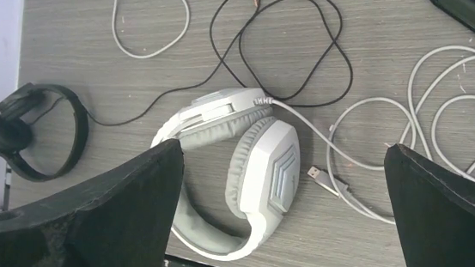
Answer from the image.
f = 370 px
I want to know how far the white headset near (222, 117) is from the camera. ~0.381 meters
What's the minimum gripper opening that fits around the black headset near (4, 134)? ~0.151 meters
